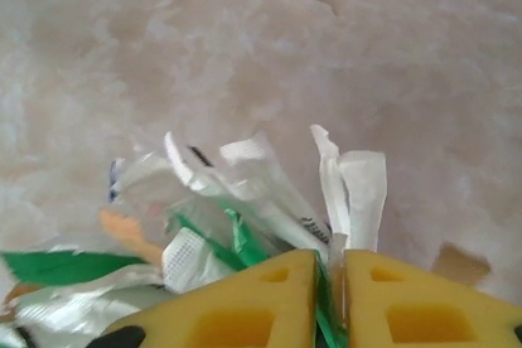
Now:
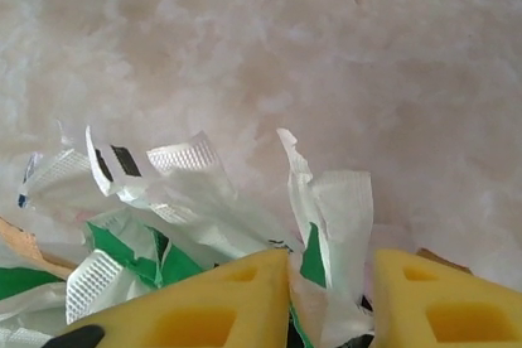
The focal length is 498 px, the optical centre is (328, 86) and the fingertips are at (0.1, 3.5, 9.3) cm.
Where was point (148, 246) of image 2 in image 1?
[207, 228]
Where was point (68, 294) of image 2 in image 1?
[166, 263]
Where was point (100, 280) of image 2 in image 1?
[187, 251]
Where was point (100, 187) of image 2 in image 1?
[181, 179]
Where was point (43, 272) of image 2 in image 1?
[124, 257]
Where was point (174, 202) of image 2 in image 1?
[240, 185]
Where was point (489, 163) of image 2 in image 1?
[464, 150]
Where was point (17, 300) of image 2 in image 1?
[109, 278]
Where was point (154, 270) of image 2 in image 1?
[229, 240]
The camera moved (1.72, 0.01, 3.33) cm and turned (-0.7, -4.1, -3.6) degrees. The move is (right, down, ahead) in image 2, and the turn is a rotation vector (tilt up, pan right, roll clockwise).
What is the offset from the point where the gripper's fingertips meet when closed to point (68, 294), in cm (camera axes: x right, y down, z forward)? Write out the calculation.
Same point in image 1: (166, 263)
Lens distortion: small
Corrected for the turn = (166, 263) rotated by (0.7, 4.1, 3.6) degrees = (195, 243)
Disparity in x = 195 − 68 = 127 px
Pixels from centre = 195 − 328 = -133 px
Depth = (focal length × move right − pixels from centre × move ahead) ÷ disparity = (498 × 1.72 − (-133) × 3.33) ÷ 127 = (856.56 − (-442.89)) ÷ 127 = 1299.45 ÷ 127 = 10.2 cm
Right of the camera = (x − centre x) × depth ÷ focal length = (68 − 328) × 10.2 ÷ 498 = -5.3 cm
Down from the camera = (y − centre y) × depth ÷ focal length = (294 − 86) × 10.2 ÷ 498 = 4.3 cm
From the fingertips = (right, down, depth) − fingertips = (-5.3, 4.3, 10.2) − (0.1, 3.5, 9.3) = (-5.4, 0.8, 0.9) cm
Between the fingers? no
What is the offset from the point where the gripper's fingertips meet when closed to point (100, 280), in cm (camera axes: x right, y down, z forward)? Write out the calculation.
Same point in image 1: (187, 251)
Lens distortion: small
Corrected for the turn = (187, 251) rotated by (0.7, 4.1, 3.6) degrees = (216, 234)
Disparity in x = 216 − 100 = 116 px
Pixels from centre = 216 − 328 = -112 px
Depth = (focal length × move right − pixels from centre × move ahead) ÷ disparity = (498 × 1.72 − (-112) × 3.33) ÷ 116 = (856.56 − (-372.96)) ÷ 116 = 1229.52 ÷ 116 = 10.6 cm
Right of the camera = (x − centre x) × depth ÷ focal length = (100 − 328) × 10.6 ÷ 498 = -4.9 cm
Down from the camera = (y − centre y) × depth ÷ focal length = (280 − 86) × 10.6 ÷ 498 = 4.1 cm
From the fingertips = (right, down, depth) − fingertips = (-4.9, 4.1, 10.6) − (0.1, 3.5, 9.3) = (-5.0, 0.6, 1.3) cm
Between the fingers? maybe
